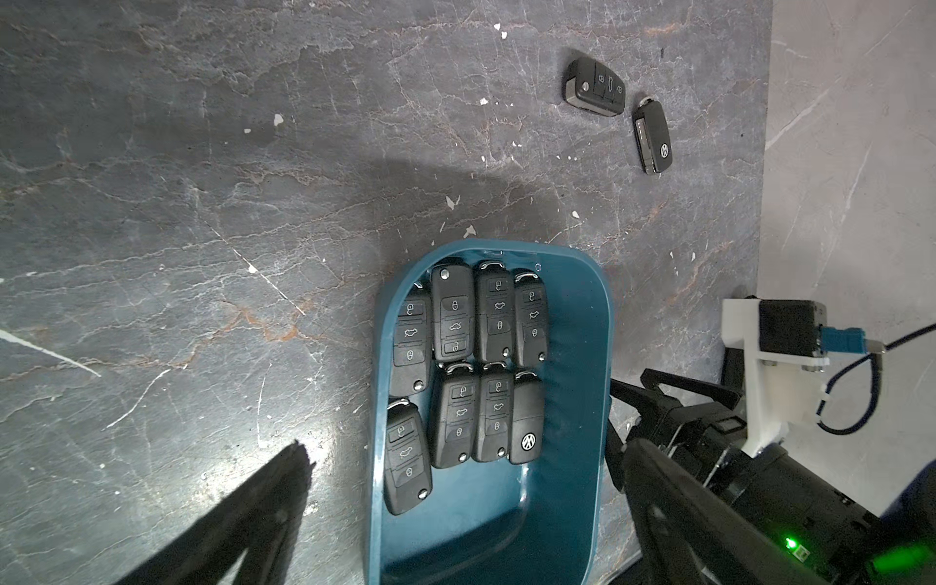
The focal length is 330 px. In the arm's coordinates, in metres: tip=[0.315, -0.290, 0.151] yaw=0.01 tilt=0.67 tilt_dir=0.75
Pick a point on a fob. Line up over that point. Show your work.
Fob: pixel (407, 474)
Going straight down, the gripper lands at: (360, 356)
Offset right in the image ≈ 0.022 m
Offset up in the image ≈ -0.066 m
Image right, in the arm's axes = (cos(yaw), sin(yaw)) = (cos(0.01), sin(0.01)) = (1.000, 0.010)
Image up, in the arm's axes = (-sin(yaw), cos(yaw)) = (-0.010, 1.000)
Move = offset right × image right + offset up × image up = 0.022 × (1.000, 0.010) + (-0.066) × (-0.010, 1.000) = (0.023, -0.066) m
Target = tip + move = (0.315, -0.290) + (0.023, -0.066) = (0.338, -0.356) m
Length of the move = √(0.023² + (-0.066)²) = 0.070 m
Lined up to begin with (within 0.02 m)? 0.070 ≥ 0.02, so no
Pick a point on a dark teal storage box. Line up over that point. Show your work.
Dark teal storage box: pixel (505, 522)
Going straight down, the gripper lands at: (360, 356)
Offset right in the image ≈ 0.116 m
Offset up in the image ≈ -0.146 m
Image right, in the arm's axes = (cos(yaw), sin(yaw)) = (cos(0.01), sin(0.01)) = (1.000, 0.010)
Image up, in the arm's axes = (-sin(yaw), cos(yaw)) = (-0.010, 1.000)
Move = offset right × image right + offset up × image up = 0.116 × (1.000, 0.010) + (-0.146) × (-0.010, 1.000) = (0.117, -0.145) m
Target = tip + move = (0.315, -0.290) + (0.117, -0.145) = (0.432, -0.435) m
Length of the move = √(0.117² + (-0.145)²) = 0.186 m
Lined up to begin with (within 0.02 m)? 0.186 ≥ 0.02, so no
